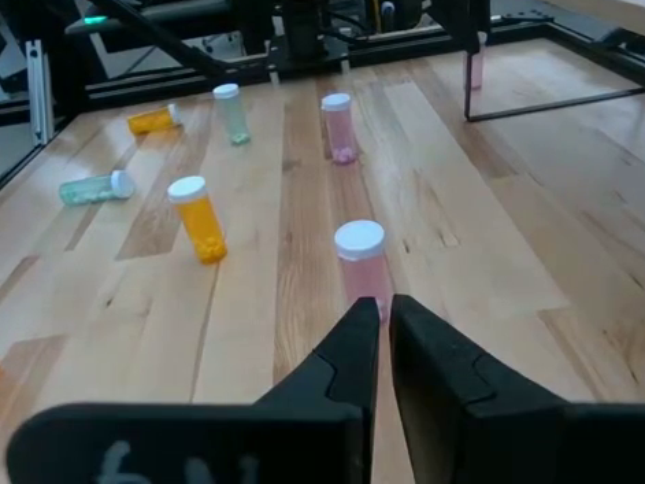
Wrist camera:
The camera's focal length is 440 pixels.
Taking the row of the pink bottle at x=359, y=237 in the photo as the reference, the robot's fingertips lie below it.
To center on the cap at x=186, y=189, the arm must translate left.
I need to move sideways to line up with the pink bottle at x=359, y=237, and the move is 2 mm to the left.
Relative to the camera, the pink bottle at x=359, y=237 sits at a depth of 232 mm.
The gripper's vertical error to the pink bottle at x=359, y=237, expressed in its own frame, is 25 mm down.
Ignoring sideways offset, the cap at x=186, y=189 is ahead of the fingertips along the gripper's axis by 197 mm.
